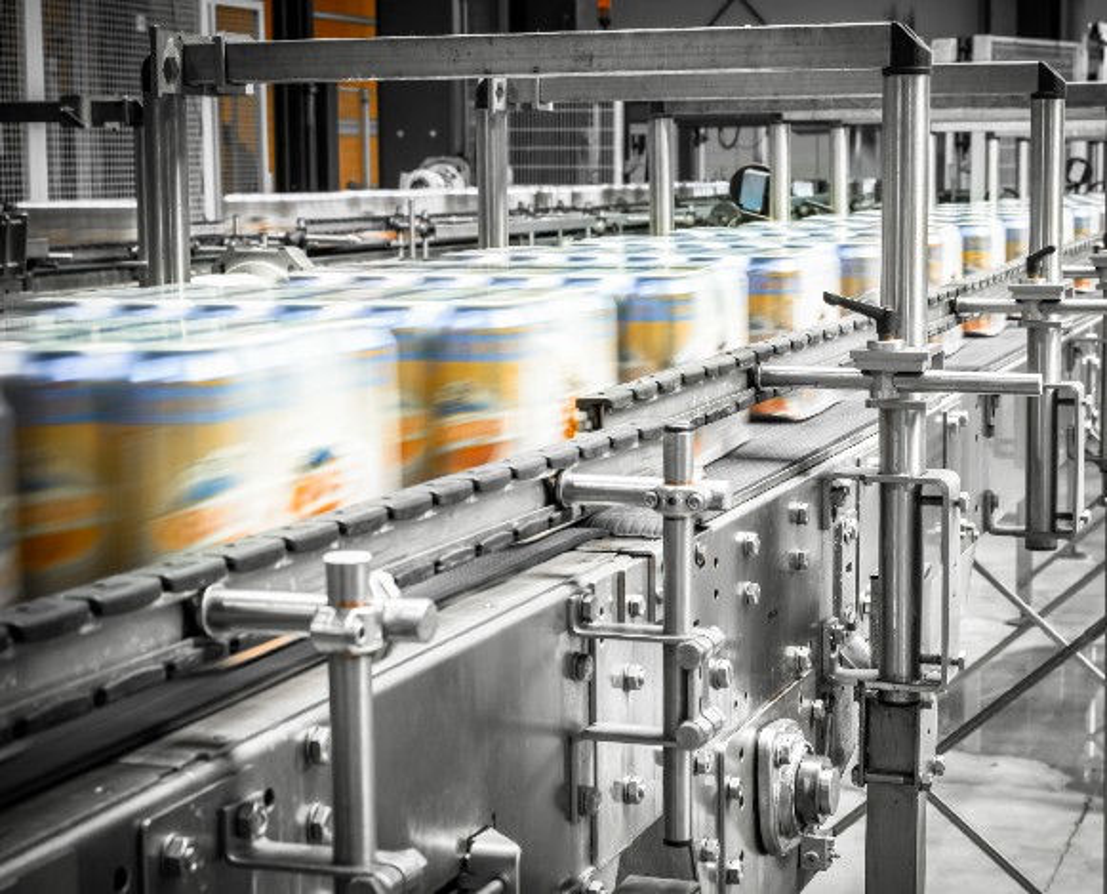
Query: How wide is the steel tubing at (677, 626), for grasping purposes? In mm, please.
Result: 17
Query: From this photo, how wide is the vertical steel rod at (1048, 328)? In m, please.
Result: 0.034
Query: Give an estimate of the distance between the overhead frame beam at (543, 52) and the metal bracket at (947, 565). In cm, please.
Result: 55.9
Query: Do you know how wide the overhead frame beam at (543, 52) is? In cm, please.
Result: 3.4
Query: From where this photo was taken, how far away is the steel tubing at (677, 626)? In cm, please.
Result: 196.1
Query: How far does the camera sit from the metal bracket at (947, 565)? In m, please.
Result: 2.350
